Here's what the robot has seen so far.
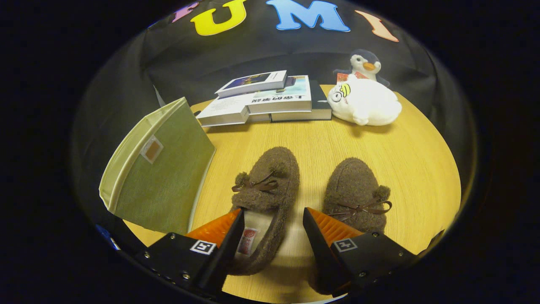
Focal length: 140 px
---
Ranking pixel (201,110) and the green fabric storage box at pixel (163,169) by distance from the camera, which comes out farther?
Pixel (201,110)

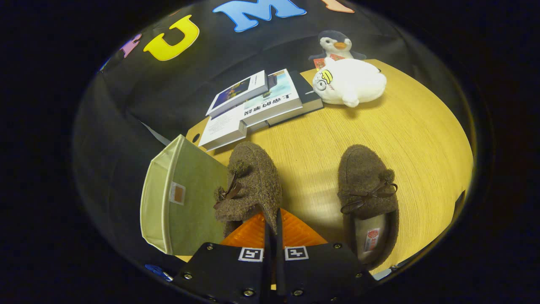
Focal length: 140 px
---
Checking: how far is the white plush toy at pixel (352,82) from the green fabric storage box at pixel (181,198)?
~428 mm

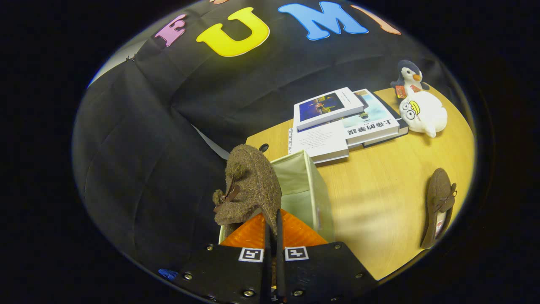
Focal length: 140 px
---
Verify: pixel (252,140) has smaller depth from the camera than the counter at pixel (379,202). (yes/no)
No

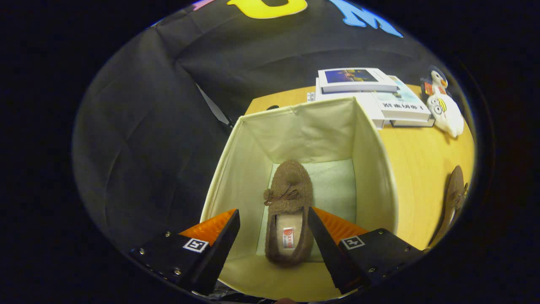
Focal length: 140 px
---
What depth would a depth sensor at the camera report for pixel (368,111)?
~245 mm

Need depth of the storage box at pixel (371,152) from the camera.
~134 mm

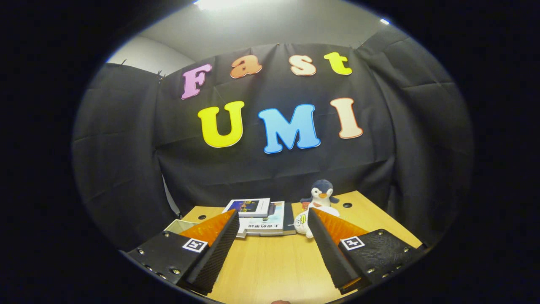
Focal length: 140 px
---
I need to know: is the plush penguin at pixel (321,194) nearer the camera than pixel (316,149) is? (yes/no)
Yes

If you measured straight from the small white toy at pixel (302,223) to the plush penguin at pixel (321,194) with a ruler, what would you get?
~171 mm

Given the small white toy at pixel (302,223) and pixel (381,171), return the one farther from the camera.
Pixel (381,171)

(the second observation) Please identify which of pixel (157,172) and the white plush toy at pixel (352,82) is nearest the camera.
The white plush toy at pixel (352,82)

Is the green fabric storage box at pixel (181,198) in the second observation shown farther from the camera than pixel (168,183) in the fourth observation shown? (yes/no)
No

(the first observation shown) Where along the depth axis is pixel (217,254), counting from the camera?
~60 mm

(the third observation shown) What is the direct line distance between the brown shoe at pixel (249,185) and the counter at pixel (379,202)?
~310 mm

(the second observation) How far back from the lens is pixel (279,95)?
~325 mm

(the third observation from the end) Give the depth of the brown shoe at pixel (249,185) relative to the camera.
~141 mm

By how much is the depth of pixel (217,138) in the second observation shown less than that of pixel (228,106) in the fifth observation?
486 mm

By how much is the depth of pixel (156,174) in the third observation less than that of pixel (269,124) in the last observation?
317 mm

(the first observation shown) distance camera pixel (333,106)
~299 mm

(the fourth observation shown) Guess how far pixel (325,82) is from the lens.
~333 mm

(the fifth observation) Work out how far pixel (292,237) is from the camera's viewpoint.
~494 mm

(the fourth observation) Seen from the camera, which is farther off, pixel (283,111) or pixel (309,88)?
Pixel (309,88)

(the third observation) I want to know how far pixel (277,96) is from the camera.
~650 mm

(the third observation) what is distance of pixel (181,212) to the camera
~570 mm

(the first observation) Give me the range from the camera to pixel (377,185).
~134 mm

